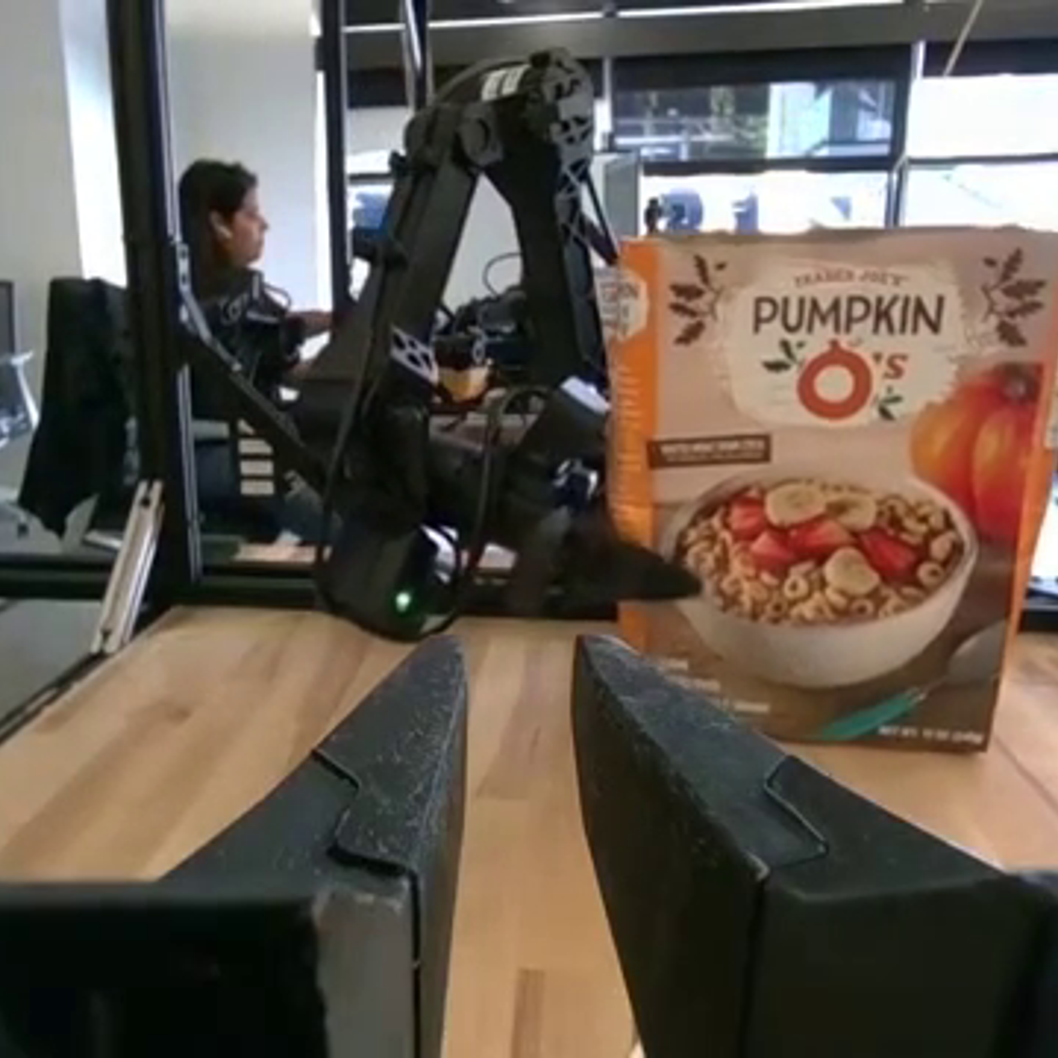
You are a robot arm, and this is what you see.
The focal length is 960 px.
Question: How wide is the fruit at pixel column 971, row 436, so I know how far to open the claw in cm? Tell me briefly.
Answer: The width across the fruit at pixel column 971, row 436 works out to 5.8 centimetres.

